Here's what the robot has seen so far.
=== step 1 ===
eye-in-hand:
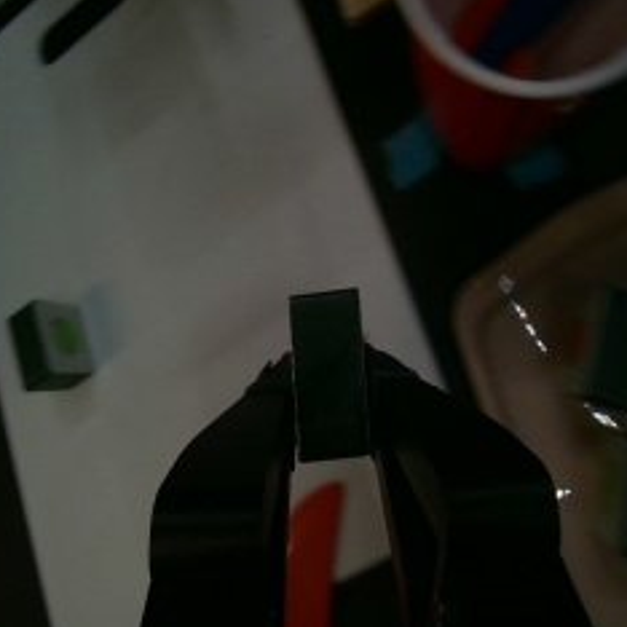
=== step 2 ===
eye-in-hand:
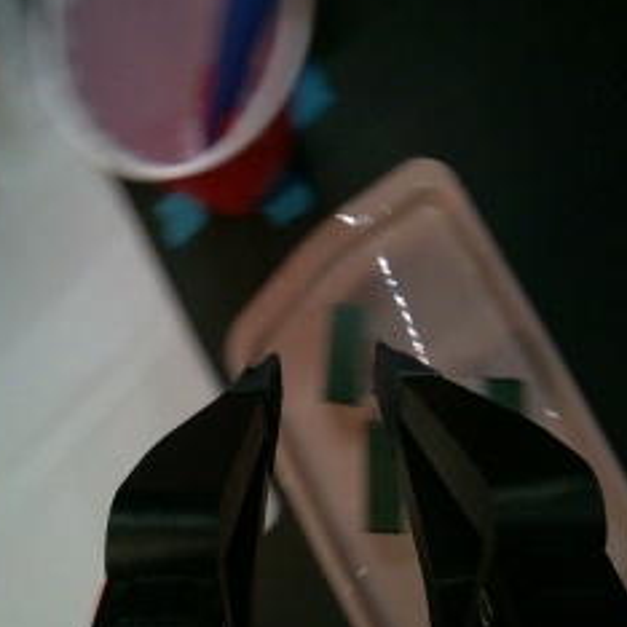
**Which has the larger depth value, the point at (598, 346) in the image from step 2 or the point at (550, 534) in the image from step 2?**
the point at (598, 346) in the image from step 2

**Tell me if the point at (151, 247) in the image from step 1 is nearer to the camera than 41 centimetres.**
yes

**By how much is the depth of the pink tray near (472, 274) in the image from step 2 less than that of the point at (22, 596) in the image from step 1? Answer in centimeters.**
3.9 centimetres

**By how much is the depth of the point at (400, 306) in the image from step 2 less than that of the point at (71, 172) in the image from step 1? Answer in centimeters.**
4.8 centimetres

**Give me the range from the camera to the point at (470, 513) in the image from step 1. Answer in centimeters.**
7.1 centimetres

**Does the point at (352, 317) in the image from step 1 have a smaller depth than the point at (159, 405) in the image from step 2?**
yes

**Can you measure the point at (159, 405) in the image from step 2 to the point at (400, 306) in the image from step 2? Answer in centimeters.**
14.6 centimetres

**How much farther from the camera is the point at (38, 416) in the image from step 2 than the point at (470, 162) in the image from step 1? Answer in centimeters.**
3.4 centimetres

